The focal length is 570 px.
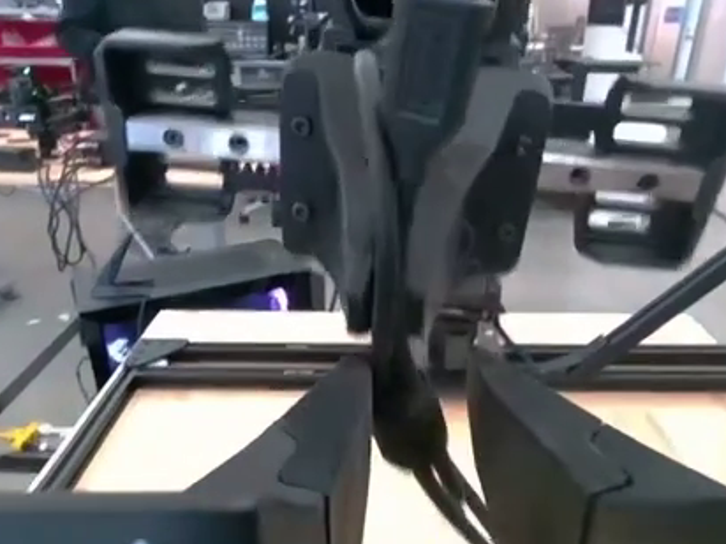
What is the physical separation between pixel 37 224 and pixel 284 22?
216.5cm

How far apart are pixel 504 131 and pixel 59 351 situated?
251.8 centimetres

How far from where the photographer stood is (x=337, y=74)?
14.2cm

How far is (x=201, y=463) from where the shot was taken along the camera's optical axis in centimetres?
53.8

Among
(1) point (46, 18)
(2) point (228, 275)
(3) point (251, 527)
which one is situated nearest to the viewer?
(3) point (251, 527)

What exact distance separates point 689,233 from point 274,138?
0.426 feet

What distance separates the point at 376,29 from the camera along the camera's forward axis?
0.173 meters

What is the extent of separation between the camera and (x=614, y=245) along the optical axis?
0.587 feet

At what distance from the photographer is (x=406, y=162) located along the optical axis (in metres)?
0.119

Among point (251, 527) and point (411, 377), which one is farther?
point (411, 377)

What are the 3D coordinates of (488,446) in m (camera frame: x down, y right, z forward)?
(0.028, 0.021, 0.092)

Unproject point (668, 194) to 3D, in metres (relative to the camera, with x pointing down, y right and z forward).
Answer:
(-0.024, 0.093, 0.171)

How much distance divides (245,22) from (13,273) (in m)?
2.371

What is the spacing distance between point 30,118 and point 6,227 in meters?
2.031

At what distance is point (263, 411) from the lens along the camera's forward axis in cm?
60.8

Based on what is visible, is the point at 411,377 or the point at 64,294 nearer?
the point at 411,377

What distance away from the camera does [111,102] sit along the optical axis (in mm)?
177

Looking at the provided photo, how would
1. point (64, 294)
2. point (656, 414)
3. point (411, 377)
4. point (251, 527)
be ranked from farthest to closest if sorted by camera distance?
point (64, 294) → point (656, 414) → point (411, 377) → point (251, 527)

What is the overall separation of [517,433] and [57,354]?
254.0 centimetres

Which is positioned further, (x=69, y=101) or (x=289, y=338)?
(x=69, y=101)

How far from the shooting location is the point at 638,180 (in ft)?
0.564

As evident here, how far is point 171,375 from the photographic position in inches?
25.51

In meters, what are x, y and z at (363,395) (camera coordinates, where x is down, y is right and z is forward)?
(0.019, 0.000, 0.087)
